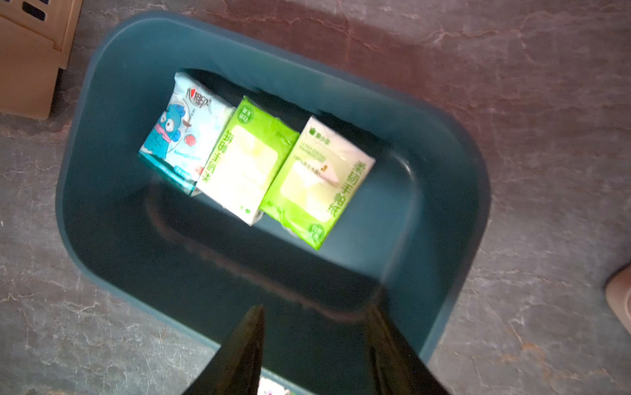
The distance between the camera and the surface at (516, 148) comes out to 16.5 cm.
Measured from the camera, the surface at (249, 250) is 19.3 cm away.
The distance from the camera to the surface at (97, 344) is 22.2 cm.
